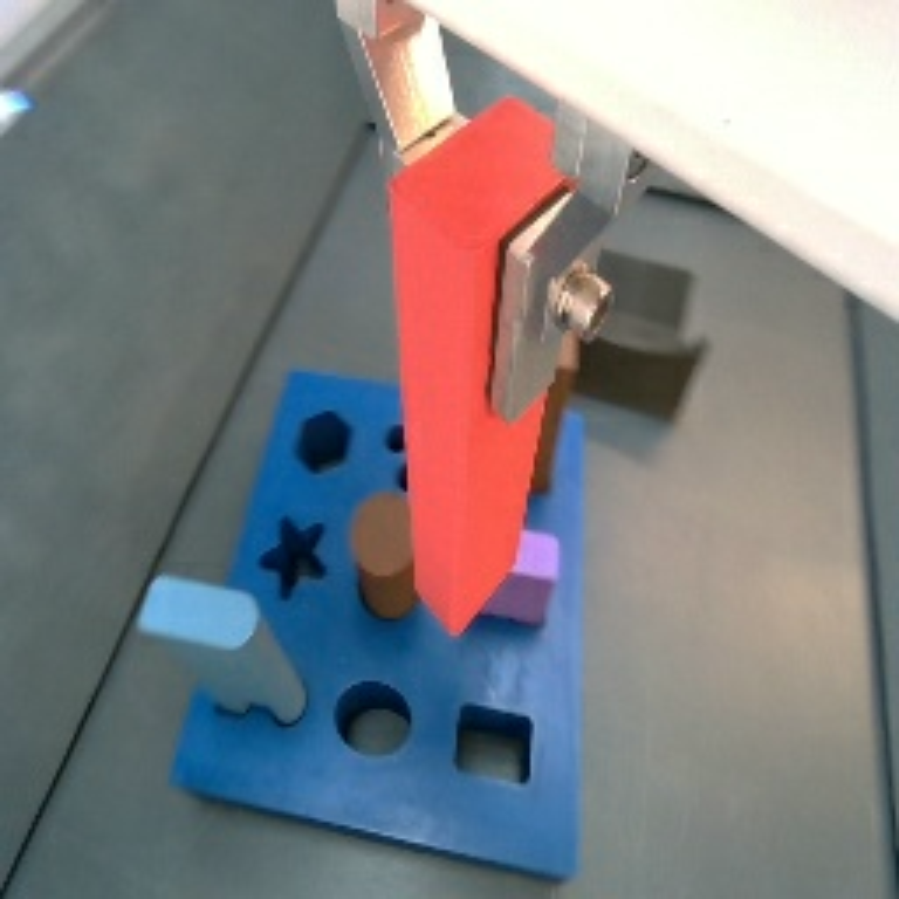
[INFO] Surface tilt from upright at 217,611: 89°
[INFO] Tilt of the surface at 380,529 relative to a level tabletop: 2°
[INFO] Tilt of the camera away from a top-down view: 34°
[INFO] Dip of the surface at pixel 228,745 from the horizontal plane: 1°
